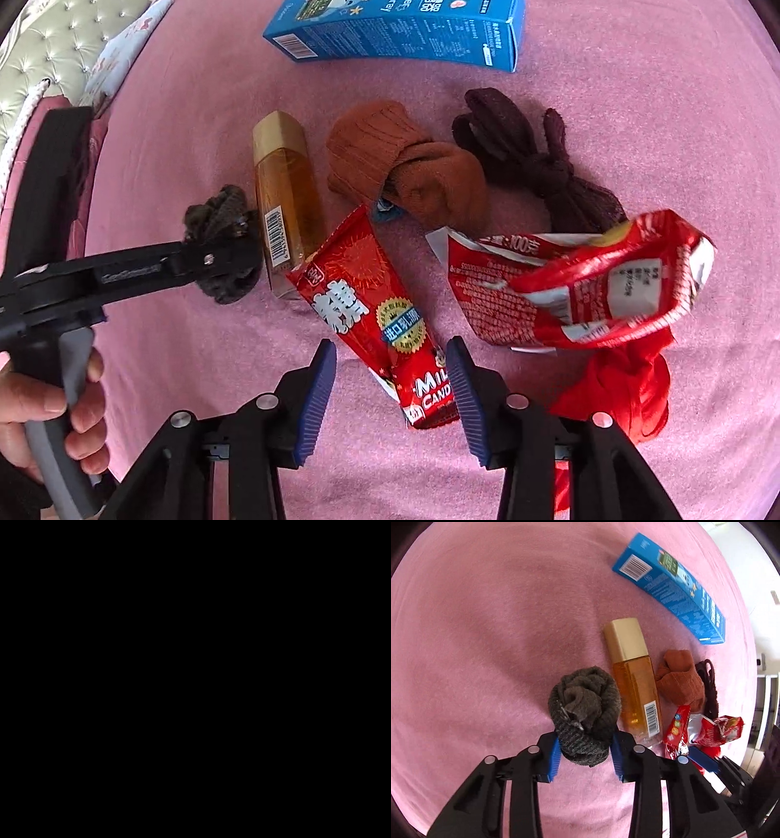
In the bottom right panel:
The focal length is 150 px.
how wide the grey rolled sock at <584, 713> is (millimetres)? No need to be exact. 45
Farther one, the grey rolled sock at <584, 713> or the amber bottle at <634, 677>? amber bottle
